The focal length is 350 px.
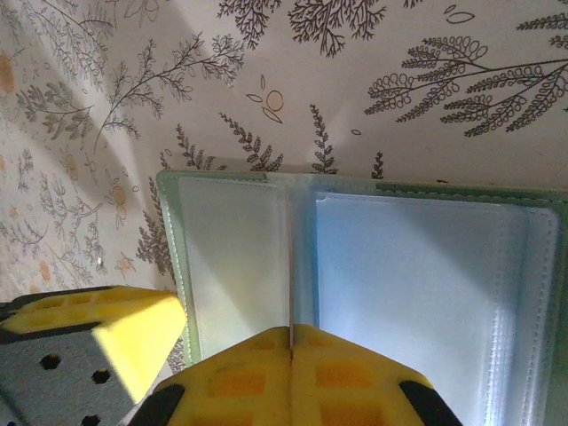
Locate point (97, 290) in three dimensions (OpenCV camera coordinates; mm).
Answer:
(-89, 37, 162)

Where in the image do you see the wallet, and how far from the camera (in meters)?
(400, 284), 0.106 meters

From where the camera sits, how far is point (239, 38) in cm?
12.8

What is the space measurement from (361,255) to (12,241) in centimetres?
37.8

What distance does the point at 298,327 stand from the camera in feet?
0.29

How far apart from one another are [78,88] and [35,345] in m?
0.15

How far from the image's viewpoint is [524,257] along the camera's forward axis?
3.40 inches

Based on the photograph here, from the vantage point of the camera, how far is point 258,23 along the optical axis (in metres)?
0.12

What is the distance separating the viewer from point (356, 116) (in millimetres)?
108

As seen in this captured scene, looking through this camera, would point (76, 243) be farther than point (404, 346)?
Yes

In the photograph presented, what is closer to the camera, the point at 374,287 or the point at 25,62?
the point at 374,287

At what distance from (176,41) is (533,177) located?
141 mm

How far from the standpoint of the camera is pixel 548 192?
8.3cm

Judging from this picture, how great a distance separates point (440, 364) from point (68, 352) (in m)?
0.12

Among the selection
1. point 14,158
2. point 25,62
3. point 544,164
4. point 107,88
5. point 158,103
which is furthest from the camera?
point 14,158

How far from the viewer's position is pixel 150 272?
20.1 centimetres

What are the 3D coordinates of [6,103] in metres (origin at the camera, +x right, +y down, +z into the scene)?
(-0.223, -0.087, 0.272)

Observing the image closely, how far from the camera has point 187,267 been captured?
0.17 m
